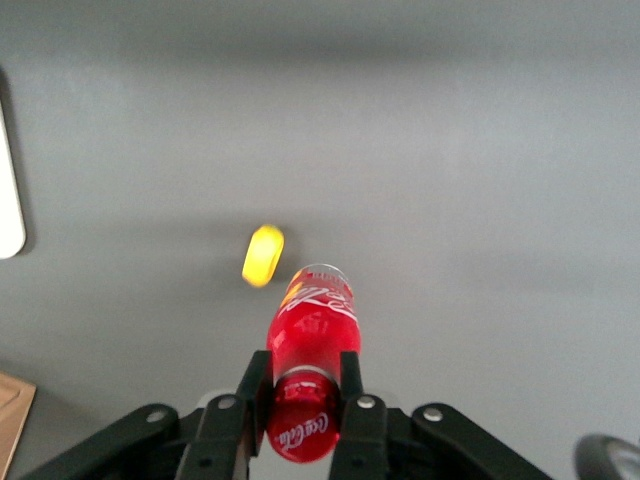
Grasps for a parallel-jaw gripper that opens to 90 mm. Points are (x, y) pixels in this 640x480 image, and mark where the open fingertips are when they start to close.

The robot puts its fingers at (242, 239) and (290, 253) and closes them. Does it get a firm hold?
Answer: Yes

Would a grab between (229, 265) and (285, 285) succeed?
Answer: Yes

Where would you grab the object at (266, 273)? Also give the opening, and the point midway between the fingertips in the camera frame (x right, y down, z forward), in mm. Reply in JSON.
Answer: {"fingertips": [[243, 246], [285, 259]], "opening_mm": 61, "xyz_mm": [-82, 17, 528]}

